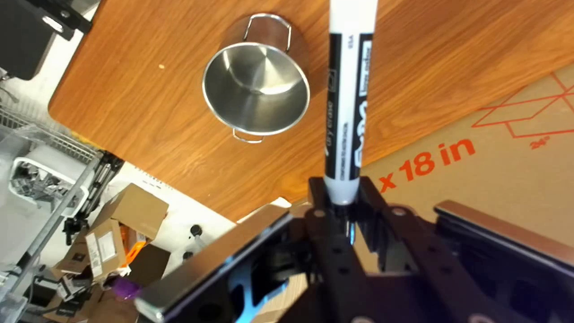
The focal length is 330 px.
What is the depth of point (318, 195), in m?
0.146
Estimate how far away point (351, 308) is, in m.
0.074
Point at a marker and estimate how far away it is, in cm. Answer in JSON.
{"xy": [351, 14], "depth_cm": 11.4}
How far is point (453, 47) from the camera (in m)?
0.303
